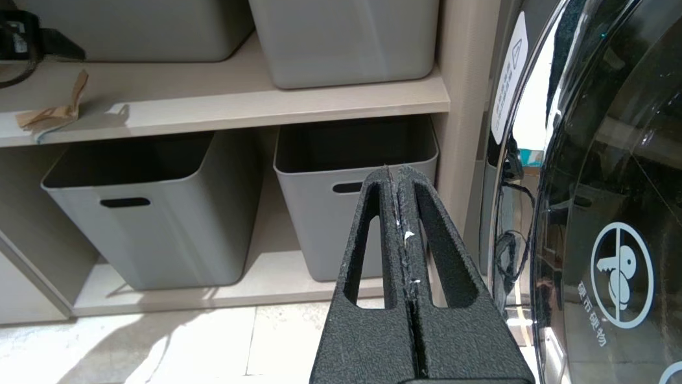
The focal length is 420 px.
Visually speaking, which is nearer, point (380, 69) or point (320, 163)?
point (380, 69)

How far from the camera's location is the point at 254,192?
95.2 cm

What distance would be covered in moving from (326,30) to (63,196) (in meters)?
0.475

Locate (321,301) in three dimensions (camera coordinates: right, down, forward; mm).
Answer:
(-38, 215, 829)

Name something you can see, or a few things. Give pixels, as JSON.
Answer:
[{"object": "washer door", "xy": [643, 187]}]

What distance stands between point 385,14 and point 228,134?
398 mm

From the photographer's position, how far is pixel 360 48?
540 mm

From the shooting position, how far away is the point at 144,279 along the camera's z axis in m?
0.822

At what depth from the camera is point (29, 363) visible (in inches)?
31.57

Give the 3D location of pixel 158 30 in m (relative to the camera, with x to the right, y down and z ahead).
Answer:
(-0.276, -0.245, 0.644)

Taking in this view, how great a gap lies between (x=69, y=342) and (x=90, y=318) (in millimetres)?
52

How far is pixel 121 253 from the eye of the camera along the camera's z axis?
76.0cm

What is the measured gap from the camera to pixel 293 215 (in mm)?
693

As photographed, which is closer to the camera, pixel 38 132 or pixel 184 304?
pixel 38 132

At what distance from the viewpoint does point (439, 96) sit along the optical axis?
54.4 cm

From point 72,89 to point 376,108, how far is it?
46.5 centimetres

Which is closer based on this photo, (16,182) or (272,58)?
(272,58)

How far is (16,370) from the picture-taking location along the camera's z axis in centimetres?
79.5
